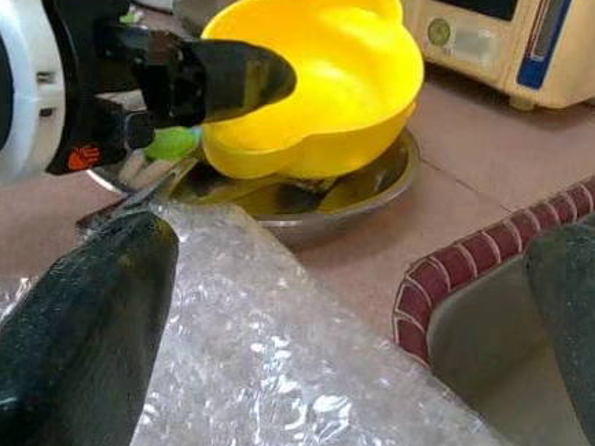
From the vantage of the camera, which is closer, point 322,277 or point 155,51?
point 155,51

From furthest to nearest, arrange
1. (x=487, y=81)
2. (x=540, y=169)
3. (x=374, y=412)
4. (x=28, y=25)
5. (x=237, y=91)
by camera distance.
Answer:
1. (x=487, y=81)
2. (x=540, y=169)
3. (x=237, y=91)
4. (x=28, y=25)
5. (x=374, y=412)

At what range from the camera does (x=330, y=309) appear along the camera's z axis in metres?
0.15

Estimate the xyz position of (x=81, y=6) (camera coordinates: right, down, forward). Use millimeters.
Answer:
(-64, -65, 161)

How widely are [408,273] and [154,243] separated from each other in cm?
15.8

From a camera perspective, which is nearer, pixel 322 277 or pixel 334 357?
pixel 334 357

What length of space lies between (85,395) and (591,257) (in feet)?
0.24

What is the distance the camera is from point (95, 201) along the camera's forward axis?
253 millimetres

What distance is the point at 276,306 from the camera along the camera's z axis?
148mm

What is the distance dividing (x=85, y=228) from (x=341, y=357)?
13.7cm

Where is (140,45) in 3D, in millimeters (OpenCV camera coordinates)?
(-47, -53, 163)

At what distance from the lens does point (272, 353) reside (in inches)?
5.31

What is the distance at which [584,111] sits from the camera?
1.337ft

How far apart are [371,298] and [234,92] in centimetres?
9.4

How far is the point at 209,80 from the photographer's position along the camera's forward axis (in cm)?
18.7

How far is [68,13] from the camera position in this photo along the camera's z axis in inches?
6.18

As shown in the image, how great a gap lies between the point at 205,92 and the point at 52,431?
0.481 ft

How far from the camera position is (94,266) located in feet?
0.24

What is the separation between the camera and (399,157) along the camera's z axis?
0.854 ft

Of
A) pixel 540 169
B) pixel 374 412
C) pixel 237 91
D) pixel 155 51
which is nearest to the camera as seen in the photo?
pixel 374 412

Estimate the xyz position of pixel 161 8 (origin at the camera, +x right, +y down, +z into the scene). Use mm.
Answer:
(-129, -203, 512)

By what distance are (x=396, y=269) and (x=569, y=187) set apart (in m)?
0.14

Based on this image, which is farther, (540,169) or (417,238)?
(540,169)
